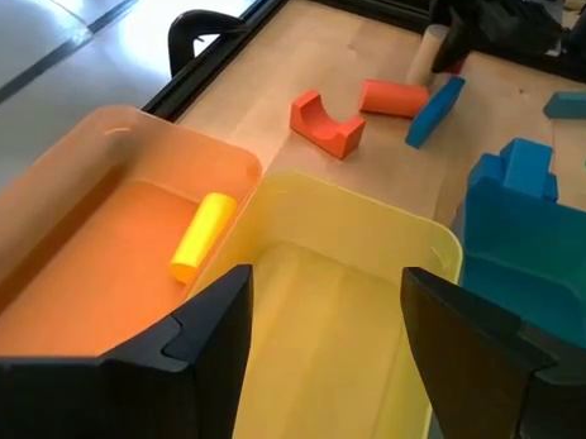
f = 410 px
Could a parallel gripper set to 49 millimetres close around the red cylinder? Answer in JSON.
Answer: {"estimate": true}
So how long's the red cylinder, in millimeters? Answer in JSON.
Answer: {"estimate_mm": 60}
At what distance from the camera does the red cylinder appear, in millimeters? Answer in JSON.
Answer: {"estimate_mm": 386}
